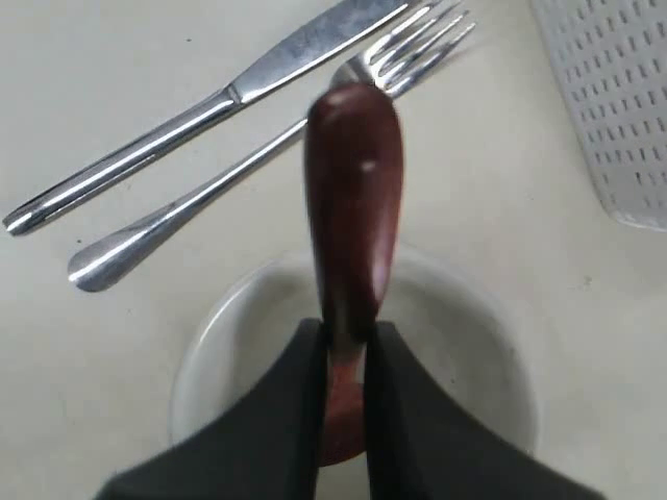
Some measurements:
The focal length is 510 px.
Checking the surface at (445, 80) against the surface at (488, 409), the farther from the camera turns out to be the surface at (445, 80).
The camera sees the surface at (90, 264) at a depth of 223 millimeters.
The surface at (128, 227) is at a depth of 223 millimeters.
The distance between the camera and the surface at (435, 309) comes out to 208 millimeters.
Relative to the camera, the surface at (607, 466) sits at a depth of 240 millimeters.
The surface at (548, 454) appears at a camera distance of 238 millimeters.
